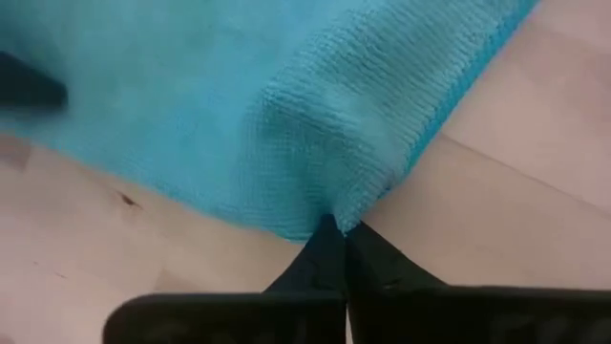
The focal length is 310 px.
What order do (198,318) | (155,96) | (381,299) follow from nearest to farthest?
(198,318) < (381,299) < (155,96)

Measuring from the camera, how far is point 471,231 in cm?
10.5

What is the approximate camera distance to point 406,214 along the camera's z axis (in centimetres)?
10.8

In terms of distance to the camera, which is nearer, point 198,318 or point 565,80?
point 198,318

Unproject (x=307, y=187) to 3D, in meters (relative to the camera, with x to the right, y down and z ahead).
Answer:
(0.001, 0.005, 0.107)

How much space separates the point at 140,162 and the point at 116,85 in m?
0.032

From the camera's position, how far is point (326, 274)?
6.5 cm

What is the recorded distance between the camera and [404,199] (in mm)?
108

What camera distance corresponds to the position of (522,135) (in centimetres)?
10.0

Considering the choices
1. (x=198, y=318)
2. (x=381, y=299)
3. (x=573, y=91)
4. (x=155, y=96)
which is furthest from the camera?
(x=155, y=96)

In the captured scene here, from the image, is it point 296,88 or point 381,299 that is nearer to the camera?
point 381,299

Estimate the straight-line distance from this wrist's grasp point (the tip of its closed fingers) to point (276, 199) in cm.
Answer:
2.3

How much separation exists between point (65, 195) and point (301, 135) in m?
0.106

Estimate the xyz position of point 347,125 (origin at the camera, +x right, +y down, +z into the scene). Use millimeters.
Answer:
(13, -15, 99)

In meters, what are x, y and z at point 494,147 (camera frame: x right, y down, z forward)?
(0.062, -0.009, 0.102)

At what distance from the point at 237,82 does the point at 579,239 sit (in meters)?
0.127

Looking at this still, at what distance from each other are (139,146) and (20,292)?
91 millimetres

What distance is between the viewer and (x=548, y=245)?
0.102 m

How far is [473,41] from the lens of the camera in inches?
3.87

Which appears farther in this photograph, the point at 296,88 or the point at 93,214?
the point at 93,214

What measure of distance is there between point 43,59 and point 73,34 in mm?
16

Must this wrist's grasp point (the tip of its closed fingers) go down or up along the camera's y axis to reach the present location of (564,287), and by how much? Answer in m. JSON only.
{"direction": "down", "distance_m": 0.019}

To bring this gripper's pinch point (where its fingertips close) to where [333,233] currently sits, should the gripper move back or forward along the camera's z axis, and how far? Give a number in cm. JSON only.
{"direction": "back", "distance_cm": 2.2}

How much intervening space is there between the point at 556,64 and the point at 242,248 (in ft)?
0.403

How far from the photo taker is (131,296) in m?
0.129

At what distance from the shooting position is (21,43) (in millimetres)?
121

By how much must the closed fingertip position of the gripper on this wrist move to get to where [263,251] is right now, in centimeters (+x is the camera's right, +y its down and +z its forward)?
(-2.7, 1.1, 0.9)
